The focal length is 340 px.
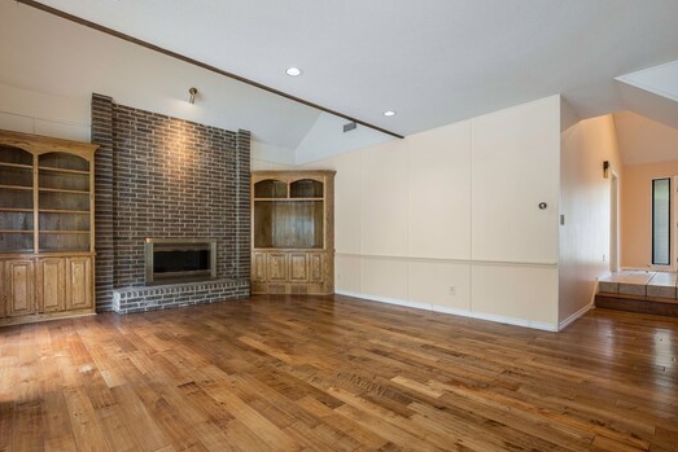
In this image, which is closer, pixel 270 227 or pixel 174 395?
pixel 174 395

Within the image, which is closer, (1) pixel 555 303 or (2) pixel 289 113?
(1) pixel 555 303

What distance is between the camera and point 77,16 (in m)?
2.42

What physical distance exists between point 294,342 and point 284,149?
4704mm

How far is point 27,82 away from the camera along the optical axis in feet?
13.8

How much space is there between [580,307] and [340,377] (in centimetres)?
391

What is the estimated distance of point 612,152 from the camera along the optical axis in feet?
21.8

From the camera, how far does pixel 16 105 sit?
13.8ft

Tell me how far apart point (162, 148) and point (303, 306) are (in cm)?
337

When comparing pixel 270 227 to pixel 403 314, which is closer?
pixel 403 314

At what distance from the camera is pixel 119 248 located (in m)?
4.93

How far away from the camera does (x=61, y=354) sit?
295cm

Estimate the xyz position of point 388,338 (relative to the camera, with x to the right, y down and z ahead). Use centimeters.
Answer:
(51, 120, 363)

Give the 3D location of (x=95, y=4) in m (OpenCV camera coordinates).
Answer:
(-1.65, -1.49, 2.28)

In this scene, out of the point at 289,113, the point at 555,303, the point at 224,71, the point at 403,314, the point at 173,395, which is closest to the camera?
the point at 173,395

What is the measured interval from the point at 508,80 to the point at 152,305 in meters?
5.21

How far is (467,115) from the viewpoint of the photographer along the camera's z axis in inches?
181

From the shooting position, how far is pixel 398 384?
99.2 inches

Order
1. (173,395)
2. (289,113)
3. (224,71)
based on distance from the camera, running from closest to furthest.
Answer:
1. (173,395)
2. (224,71)
3. (289,113)

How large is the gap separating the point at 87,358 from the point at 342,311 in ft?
10.0

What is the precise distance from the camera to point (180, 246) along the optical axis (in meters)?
5.62

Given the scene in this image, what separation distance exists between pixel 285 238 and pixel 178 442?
5200mm

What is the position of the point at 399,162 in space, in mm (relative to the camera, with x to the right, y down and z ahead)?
(937, -983, 5514)
